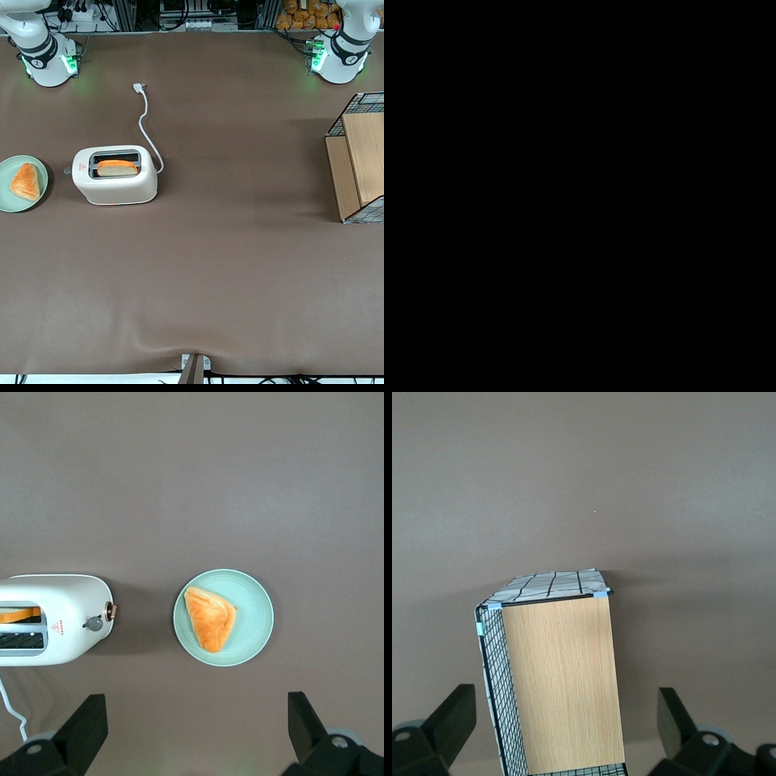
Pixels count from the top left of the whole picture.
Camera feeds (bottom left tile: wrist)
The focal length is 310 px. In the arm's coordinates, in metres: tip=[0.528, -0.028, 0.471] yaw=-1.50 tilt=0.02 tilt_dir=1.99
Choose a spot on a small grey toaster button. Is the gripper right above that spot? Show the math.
Small grey toaster button: at (94, 624)
Where the gripper would land: (219, 580)
Gap right in the image ≈ -0.205 m
Gap up in the image ≈ -0.056 m
Image right, in the arm's axes = (cos(yaw), sin(yaw)) = (cos(-1.50), sin(-1.50)) = (0.071, -0.997)
Image up, in the arm's axes = (-sin(yaw), cos(yaw)) = (0.997, 0.071)
Move = gap right · image right + gap up · image up = -0.205 · (0.071, -0.997) + (-0.056) · (0.997, 0.071) = (-0.070, 0.200) m
Target = tip + move = (0.528, -0.028) + (-0.070, 0.200) = (0.458, 0.172) m
Distance to move = √((-0.070)² + 0.200²) = 0.212 m
Lined up (within 0.02 m)? 0.212 ≥ 0.02, so no
